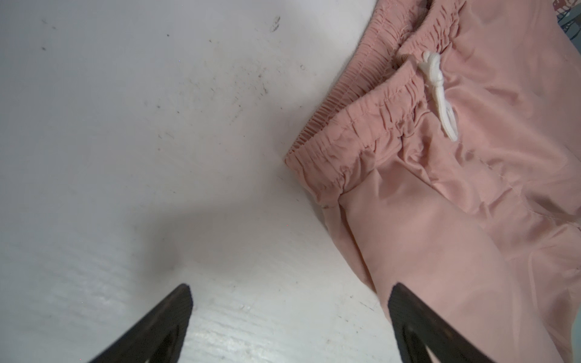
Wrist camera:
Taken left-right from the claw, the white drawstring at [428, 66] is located eleven centimetres right.
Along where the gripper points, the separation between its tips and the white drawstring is eleven centimetres.
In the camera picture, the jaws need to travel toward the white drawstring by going up.
